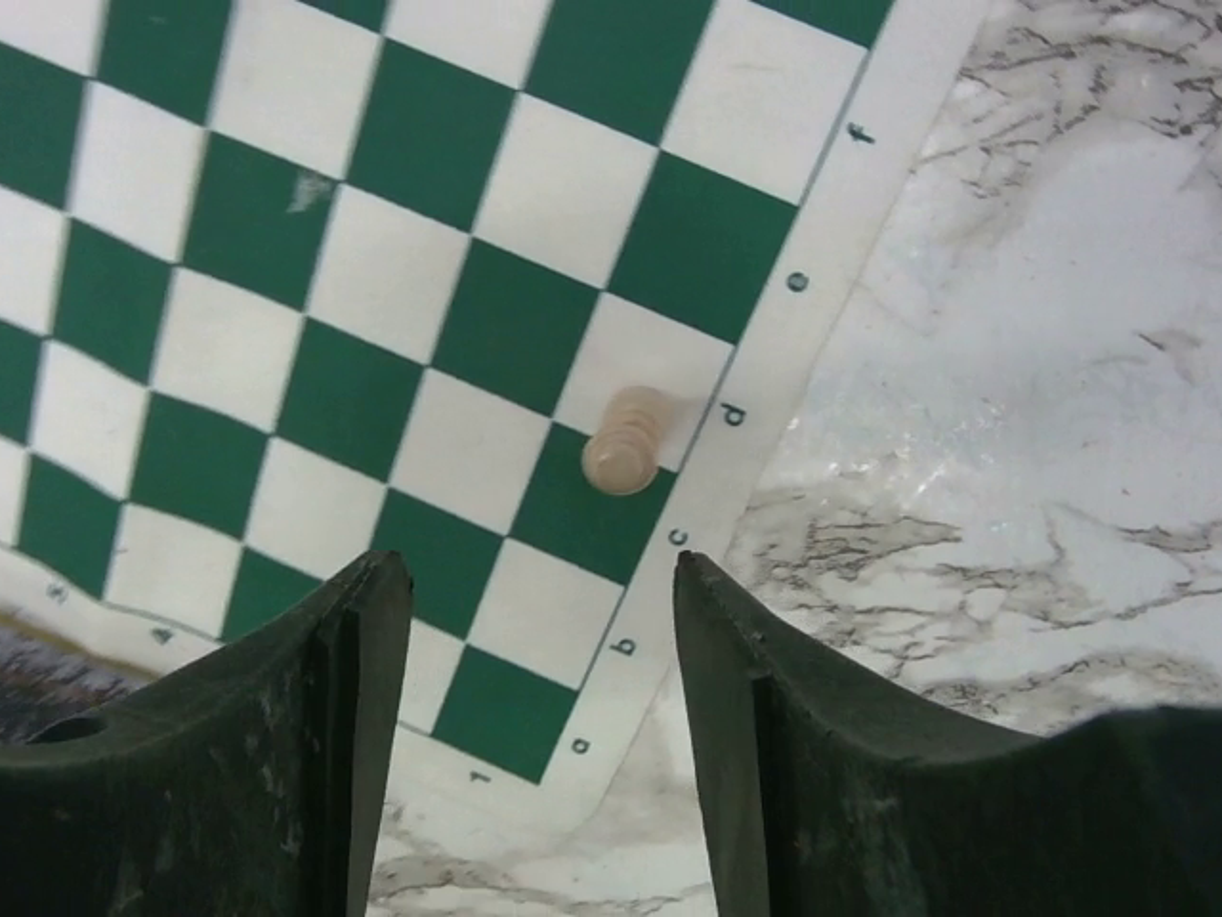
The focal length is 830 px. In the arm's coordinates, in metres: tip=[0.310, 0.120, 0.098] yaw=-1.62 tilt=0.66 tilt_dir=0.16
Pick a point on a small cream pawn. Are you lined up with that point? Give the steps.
Small cream pawn: at (621, 449)
Where the gripper would land if it went straight down: (597, 464)
Error right in the image ≈ 0.011 m
Error up in the image ≈ 0.014 m
Image right, in the arm's axes = (cos(yaw), sin(yaw)) = (cos(-1.62), sin(-1.62)) = (-0.049, -0.999)
Image up, in the arm's axes = (-sin(yaw), cos(yaw)) = (0.999, -0.049)
Move = error right × image right + error up × image up = 0.011 × (-0.049, -0.999) + 0.014 × (0.999, -0.049) = (0.013, -0.012) m
Target = tip + move = (0.310, 0.120) + (0.013, -0.012) = (0.323, 0.108) m
Distance to move = √(0.013² + (-0.012)²) = 0.018 m
Lined up (within 0.02 m)? 0.018 < 0.02, so yes
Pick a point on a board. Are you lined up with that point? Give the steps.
Board: at (228, 272)
Where the gripper would land if it went straight down: (597, 464)
Error right in the image ≈ -0.101 m
Error up in the image ≈ 0.052 m
Image right, in the arm's axes = (cos(yaw), sin(yaw)) = (cos(-1.62), sin(-1.62)) = (-0.049, -0.999)
Image up, in the arm's axes = (-sin(yaw), cos(yaw)) = (0.999, -0.049)
Move = error right × image right + error up × image up = -0.101 × (-0.049, -0.999) + 0.052 × (0.999, -0.049) = (0.057, 0.098) m
Target = tip + move = (0.310, 0.120) + (0.057, 0.098) = (0.367, 0.218) m
Distance to move = √(0.057² + 0.098²) = 0.113 m
Lined up (within 0.02 m)? 0.113 ≥ 0.02, so no
